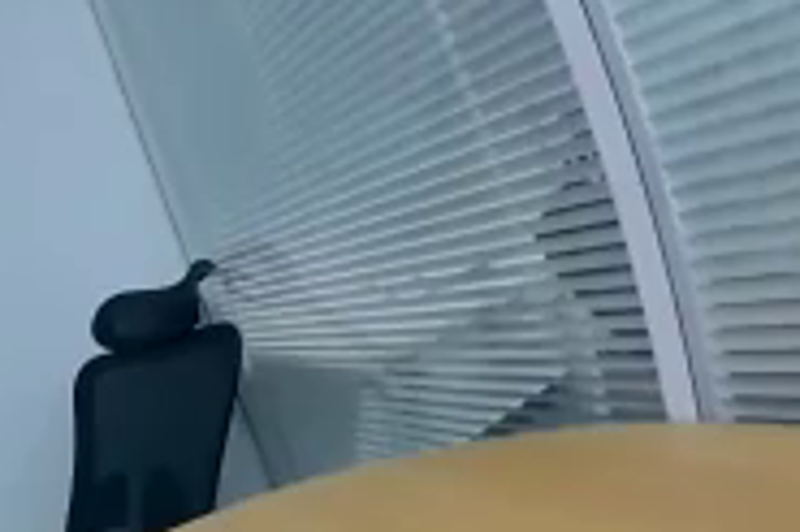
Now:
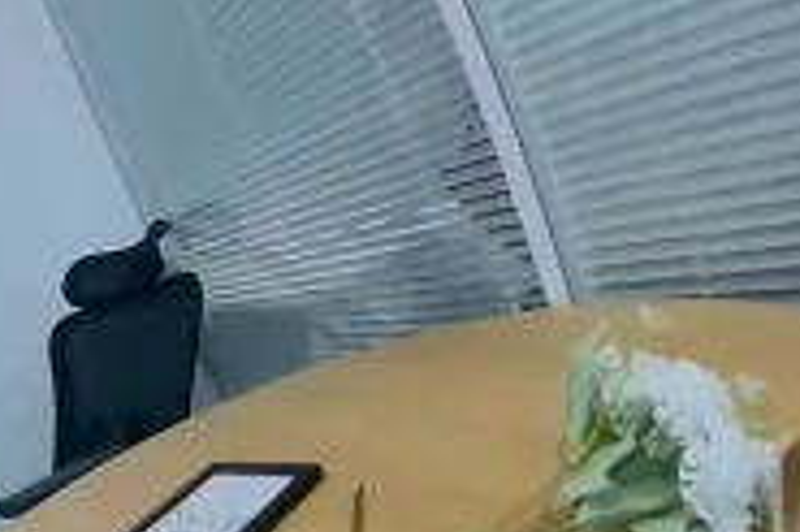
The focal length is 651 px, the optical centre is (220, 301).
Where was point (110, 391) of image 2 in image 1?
[134, 446]
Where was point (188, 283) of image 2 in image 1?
[228, 333]
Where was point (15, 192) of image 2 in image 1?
[48, 217]
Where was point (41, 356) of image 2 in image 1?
[63, 400]
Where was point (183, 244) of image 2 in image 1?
[228, 287]
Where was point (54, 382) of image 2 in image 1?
[74, 430]
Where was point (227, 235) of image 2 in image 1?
[277, 282]
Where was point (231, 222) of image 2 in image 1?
[283, 268]
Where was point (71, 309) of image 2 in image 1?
[99, 350]
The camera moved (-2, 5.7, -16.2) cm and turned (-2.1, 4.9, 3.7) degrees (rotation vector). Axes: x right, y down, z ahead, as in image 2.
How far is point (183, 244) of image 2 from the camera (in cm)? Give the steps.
Match in image 1: (228, 287)
Lens distortion: small
Without the rotation = (228, 287) rotated by (2.1, -4.9, -3.7) degrees = (171, 264)
Shift in y = 264 − 244 = 20 px
Pixels from centre = 264 − 301 = -37 px
Depth = (focal length × move down − pixels from centre × move ahead) / shift = (651 × 5.7 − (-37) × (-16.2)) / 20 = (3710.7 − 599.4) / 20 = 3111.3 / 20 = 155.6 cm
